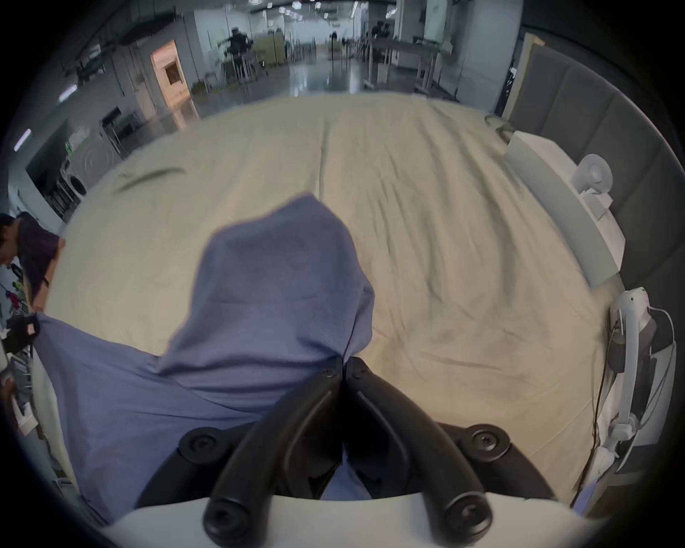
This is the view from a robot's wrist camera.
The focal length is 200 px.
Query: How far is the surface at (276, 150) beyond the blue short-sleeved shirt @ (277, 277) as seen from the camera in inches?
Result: 3.5
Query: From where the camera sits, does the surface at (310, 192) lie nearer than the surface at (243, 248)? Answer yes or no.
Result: No
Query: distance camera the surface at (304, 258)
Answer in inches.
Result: 6.3
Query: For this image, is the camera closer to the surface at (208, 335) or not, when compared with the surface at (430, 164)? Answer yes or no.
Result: Yes
